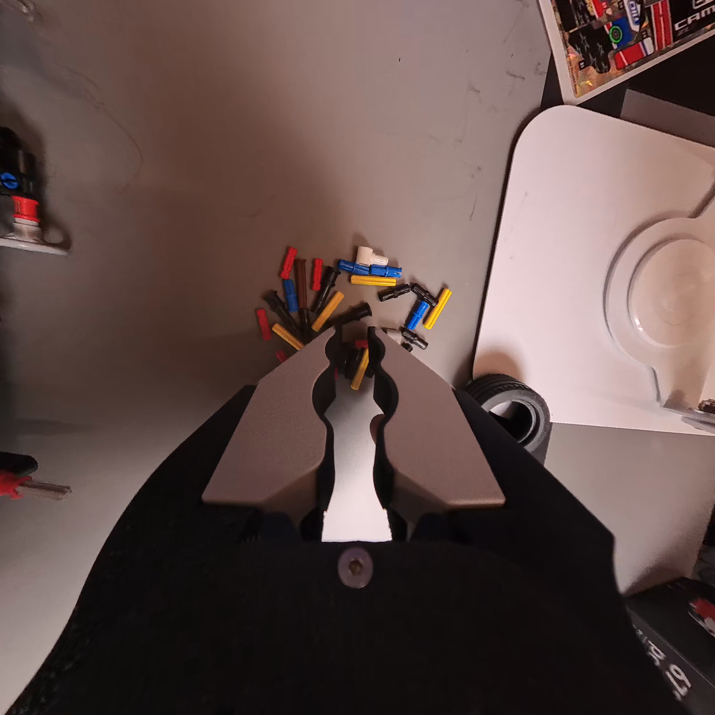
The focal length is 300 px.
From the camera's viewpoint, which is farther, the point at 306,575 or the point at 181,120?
the point at 181,120

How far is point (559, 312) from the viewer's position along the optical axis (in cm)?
17.3

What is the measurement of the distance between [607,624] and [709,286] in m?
0.230

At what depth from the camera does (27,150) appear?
0.127 m

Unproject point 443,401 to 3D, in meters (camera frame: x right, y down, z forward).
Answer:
(0.026, 0.013, 0.090)

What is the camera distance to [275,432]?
79 millimetres

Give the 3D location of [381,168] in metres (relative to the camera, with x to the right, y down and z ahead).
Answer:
(0.012, -0.094, 0.150)

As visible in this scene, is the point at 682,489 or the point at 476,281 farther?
the point at 682,489

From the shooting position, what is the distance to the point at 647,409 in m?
0.192

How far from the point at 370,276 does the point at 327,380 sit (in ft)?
0.237

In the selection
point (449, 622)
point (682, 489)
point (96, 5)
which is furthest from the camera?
point (682, 489)

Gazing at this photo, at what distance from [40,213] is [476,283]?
8.19 inches

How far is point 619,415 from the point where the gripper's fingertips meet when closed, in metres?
0.177

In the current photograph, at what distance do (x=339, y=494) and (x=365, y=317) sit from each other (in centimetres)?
10.2

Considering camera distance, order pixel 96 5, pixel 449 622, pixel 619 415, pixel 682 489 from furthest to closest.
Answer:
1. pixel 682 489
2. pixel 619 415
3. pixel 96 5
4. pixel 449 622

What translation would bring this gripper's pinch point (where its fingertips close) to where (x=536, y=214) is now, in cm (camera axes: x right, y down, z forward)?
(9.6, -6.3, 0.9)

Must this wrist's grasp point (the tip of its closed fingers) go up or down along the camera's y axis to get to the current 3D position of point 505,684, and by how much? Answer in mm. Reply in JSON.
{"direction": "down", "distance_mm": 56}

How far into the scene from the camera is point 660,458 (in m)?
0.205

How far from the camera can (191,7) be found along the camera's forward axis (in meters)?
0.128

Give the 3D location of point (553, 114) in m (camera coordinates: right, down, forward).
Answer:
(0.101, -0.125, 0.154)

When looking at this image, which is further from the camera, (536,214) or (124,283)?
(536,214)

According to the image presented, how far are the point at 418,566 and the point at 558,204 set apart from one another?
191 millimetres

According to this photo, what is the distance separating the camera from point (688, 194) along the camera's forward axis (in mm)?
173

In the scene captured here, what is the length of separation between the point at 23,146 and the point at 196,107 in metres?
0.073

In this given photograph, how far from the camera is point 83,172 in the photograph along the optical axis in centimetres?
13.1

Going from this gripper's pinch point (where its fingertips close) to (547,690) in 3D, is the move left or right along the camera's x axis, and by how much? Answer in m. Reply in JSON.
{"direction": "right", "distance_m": 0.024}

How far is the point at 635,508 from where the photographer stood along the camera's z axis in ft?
0.683
